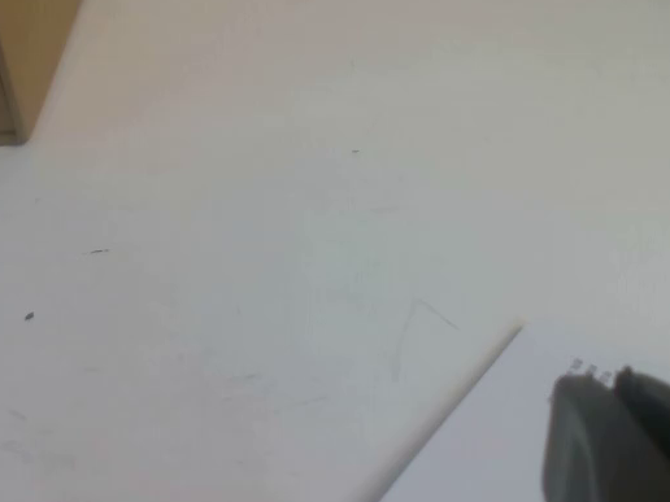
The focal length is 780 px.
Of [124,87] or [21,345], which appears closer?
[21,345]

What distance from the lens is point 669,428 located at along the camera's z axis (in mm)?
96

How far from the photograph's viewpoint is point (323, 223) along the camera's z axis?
0.368m

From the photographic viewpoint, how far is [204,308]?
0.325 meters

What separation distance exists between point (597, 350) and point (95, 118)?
0.996 ft

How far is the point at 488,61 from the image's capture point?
490mm

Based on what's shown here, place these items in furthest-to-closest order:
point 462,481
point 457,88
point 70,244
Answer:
point 457,88 > point 70,244 > point 462,481

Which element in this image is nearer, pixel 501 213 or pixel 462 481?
pixel 462 481

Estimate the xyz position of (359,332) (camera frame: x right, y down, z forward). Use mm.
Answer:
(10, 33, 311)

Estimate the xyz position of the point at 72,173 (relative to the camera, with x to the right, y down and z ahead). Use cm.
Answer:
(-13.7, -4.1, 40.9)

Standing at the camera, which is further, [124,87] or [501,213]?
[124,87]

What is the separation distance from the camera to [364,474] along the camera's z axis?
25.9 cm

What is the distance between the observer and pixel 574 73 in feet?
1.555

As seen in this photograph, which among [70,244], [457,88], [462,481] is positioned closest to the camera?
[462,481]

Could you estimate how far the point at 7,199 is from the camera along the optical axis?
392mm

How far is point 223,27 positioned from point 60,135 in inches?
6.25

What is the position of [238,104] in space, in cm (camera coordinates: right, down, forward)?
(-5.6, -8.6, 46.0)

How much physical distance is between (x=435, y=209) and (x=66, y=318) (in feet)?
0.570

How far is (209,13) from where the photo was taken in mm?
565

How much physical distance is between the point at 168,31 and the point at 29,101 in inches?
5.34

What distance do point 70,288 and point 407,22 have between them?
0.311 metres

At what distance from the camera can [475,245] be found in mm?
352

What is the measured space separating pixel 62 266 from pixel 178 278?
0.055 metres
